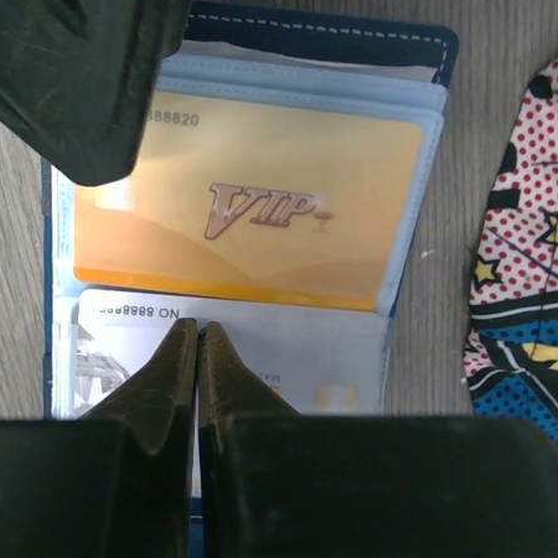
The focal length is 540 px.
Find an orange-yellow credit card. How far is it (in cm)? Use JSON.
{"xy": [249, 213], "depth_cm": 14.0}
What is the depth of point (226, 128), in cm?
13.1
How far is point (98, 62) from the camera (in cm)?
7.6
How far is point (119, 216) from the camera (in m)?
0.140
